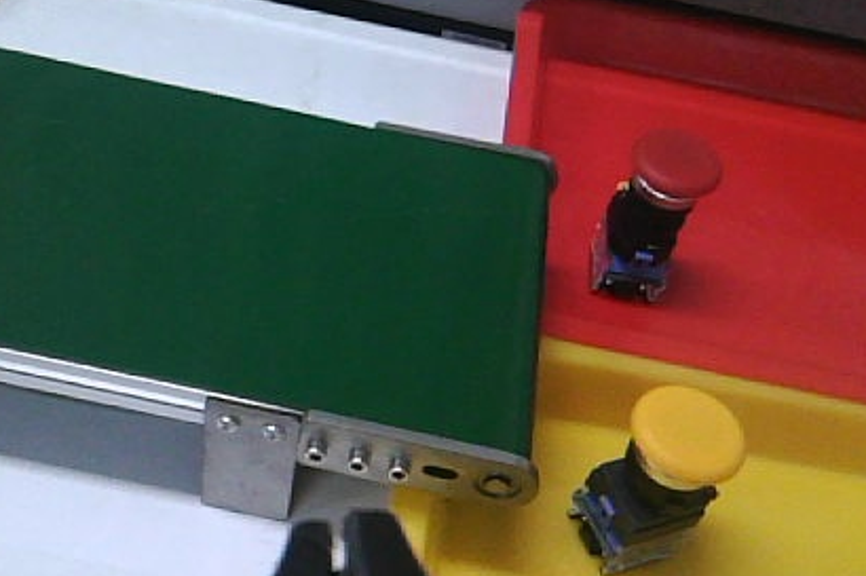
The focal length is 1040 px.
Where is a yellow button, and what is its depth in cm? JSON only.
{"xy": [689, 435], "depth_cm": 34.6}
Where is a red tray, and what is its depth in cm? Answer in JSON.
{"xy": [848, 266], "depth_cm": 51.3}
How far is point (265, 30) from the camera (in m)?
0.587
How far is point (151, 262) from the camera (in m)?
0.377
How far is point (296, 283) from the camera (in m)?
0.379
